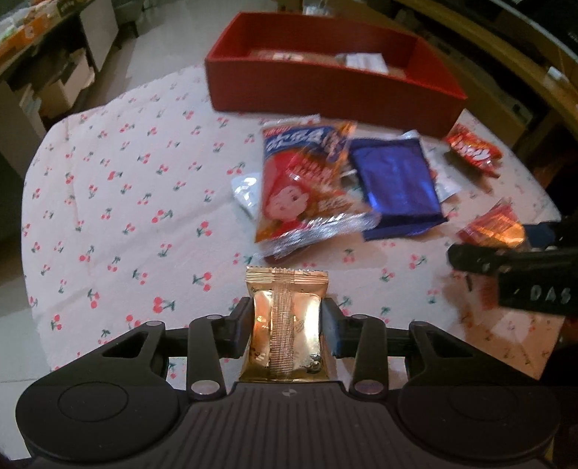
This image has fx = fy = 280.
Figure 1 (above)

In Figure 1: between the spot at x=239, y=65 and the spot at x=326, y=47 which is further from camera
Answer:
The spot at x=326, y=47
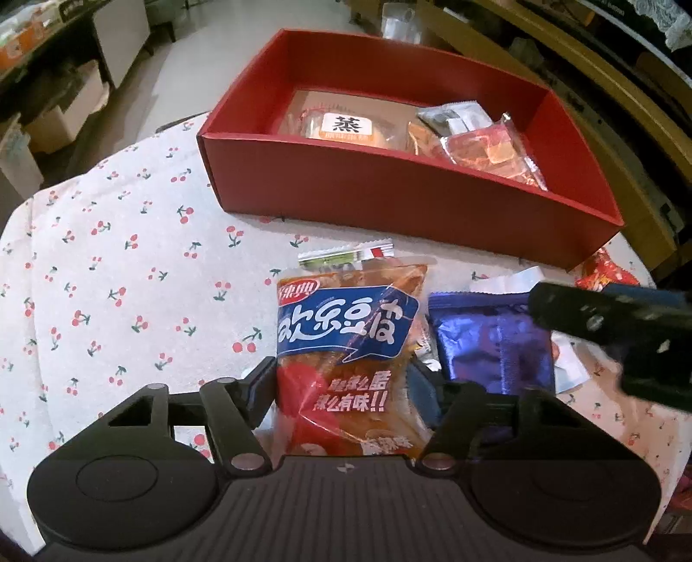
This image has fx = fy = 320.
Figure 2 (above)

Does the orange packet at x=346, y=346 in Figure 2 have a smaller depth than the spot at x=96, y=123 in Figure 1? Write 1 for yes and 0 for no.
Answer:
1
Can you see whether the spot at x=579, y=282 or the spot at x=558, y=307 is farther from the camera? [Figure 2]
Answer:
The spot at x=579, y=282
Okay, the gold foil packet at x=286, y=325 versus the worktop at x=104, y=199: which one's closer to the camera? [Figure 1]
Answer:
The gold foil packet
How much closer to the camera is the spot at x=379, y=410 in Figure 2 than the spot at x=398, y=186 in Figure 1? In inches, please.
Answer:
3.8 inches
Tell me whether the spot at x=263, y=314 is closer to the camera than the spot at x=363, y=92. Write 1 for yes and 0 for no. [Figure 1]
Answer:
1
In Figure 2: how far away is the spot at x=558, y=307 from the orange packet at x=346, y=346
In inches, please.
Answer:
3.3 inches
